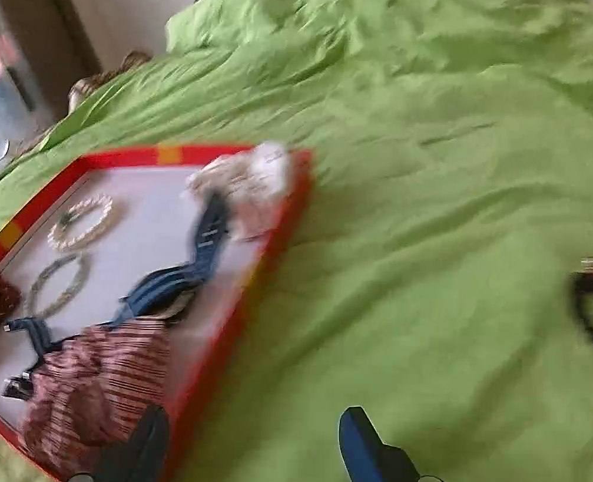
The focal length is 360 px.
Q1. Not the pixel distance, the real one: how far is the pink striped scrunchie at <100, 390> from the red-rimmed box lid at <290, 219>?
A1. 15.2 centimeters

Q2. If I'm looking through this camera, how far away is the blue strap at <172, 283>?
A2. 19.4 centimeters

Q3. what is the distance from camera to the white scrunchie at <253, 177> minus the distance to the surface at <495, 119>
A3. -11.2 centimeters

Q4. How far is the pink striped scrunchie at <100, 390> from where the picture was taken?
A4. 13.4 centimeters

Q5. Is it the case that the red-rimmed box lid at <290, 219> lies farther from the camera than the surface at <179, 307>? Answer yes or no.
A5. Yes

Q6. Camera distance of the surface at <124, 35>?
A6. 98.9 centimeters

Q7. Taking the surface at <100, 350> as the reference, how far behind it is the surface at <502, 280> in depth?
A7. 3.6 centimeters

